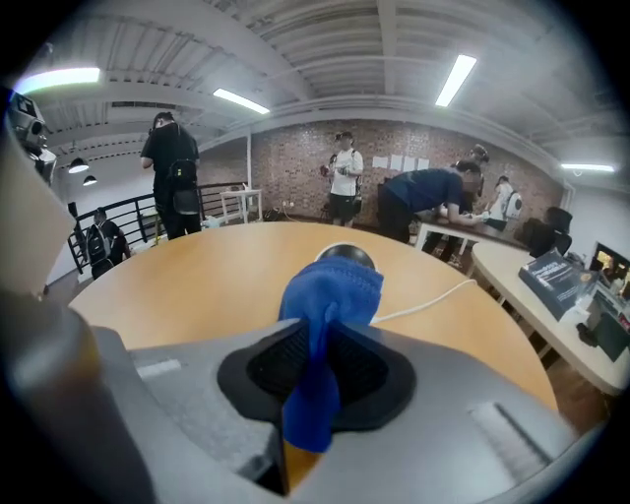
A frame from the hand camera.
<question>Between the brick wall at (x=294, y=158) and the surface at (x=453, y=192), what's closest to the camera?</question>
<answer>the surface at (x=453, y=192)</answer>
<question>I'm wondering how far the surface at (x=214, y=209) is from the brick wall at (x=294, y=158).</question>
<answer>approximately 8.0ft</answer>
<question>Determine the distance from the surface at (x=453, y=192) to the surface at (x=301, y=252).</question>
<answer>approximately 3.7ft</answer>
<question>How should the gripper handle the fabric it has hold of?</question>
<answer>Keep a gentle but firm pinch on it and lift it slowly so it doesn't slip or snag.</answer>
<question>How much distance separates the camera from the surface at (x=418, y=163)?</question>
<answer>approximately 7.5ft</answer>
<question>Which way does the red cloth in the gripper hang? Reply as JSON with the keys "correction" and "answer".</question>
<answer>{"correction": "The cloth in the gripper is blue, not red.", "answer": "It hangs down between the gripper's fingers."}</answer>
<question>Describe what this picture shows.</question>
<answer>A gripper's black fingers hold a piece of blue fabric over a round wooden table, with several people standing or leaning over in a room with a brick wall behind.</answer>
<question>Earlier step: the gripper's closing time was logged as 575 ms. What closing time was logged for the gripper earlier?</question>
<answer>575 ms</answer>
